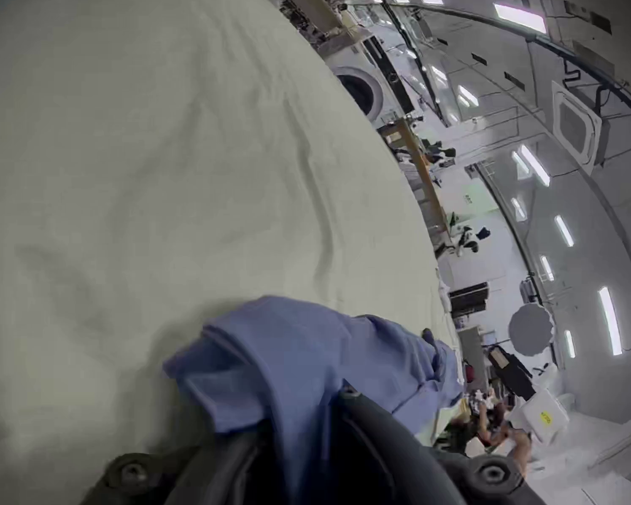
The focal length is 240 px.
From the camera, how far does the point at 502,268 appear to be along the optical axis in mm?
3831

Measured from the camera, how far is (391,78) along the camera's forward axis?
114.5 cm

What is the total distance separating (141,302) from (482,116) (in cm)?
811.7

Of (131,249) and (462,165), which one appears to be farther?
(462,165)

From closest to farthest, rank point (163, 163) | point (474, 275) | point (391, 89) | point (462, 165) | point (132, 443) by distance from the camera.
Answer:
point (132, 443) → point (163, 163) → point (391, 89) → point (474, 275) → point (462, 165)

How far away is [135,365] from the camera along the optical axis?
2.71 inches

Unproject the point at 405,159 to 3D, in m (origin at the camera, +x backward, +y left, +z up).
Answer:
(-4.343, -1.771, 1.855)

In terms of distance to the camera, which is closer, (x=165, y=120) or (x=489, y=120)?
(x=165, y=120)

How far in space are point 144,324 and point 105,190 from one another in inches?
2.37

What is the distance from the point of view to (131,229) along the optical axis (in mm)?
84

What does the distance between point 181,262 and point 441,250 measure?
4.783 m

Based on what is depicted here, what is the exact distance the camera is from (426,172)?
5.848 feet

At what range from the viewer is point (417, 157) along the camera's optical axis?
5.468ft

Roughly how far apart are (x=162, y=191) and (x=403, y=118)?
171.3 centimetres

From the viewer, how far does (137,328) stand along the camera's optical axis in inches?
2.95

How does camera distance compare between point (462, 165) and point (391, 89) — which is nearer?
point (391, 89)

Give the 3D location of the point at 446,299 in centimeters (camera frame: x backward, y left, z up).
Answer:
(-87.4, -53.3, -18.4)

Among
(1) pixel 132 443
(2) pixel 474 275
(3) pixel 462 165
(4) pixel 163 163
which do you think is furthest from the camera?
(3) pixel 462 165

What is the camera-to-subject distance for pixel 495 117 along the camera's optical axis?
4868 millimetres

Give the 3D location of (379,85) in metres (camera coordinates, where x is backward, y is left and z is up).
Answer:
(-1.197, -0.385, 1.007)

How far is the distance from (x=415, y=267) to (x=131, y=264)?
63.1 cm

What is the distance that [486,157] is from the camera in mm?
5571

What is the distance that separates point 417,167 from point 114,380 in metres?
2.086
